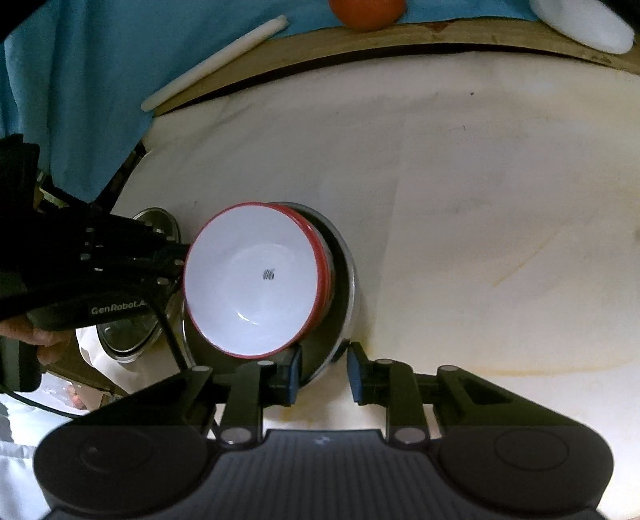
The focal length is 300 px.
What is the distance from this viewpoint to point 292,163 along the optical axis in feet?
0.827

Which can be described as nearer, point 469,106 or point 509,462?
point 509,462

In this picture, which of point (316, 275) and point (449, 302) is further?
point (449, 302)

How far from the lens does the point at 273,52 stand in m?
0.243

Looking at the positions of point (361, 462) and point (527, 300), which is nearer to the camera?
point (361, 462)

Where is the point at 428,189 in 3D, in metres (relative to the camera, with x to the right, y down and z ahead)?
(0.072, -0.067, 0.193)

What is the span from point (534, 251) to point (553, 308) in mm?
37

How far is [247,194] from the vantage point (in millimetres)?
262

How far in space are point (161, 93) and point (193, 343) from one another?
34.7cm

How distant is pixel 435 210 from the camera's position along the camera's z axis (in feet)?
0.609

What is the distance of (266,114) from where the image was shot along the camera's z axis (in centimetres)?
29.4

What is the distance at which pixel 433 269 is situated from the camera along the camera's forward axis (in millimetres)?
174

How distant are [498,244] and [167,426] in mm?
185

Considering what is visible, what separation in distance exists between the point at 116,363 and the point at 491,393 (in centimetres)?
31.8

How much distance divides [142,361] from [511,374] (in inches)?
11.41

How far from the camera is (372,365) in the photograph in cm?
10.6

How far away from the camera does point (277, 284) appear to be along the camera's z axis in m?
0.149

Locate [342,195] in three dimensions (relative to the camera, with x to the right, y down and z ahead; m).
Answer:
(0.014, -0.067, 0.219)

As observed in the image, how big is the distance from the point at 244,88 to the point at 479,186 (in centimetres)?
31.0

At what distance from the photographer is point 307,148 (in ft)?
0.824

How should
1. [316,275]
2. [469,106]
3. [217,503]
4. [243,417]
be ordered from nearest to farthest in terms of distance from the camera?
1. [217,503]
2. [243,417]
3. [316,275]
4. [469,106]

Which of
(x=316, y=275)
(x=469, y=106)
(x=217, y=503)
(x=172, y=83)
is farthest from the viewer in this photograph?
(x=172, y=83)

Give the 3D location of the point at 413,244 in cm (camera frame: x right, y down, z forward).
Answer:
(5.7, -2.6, 18.5)
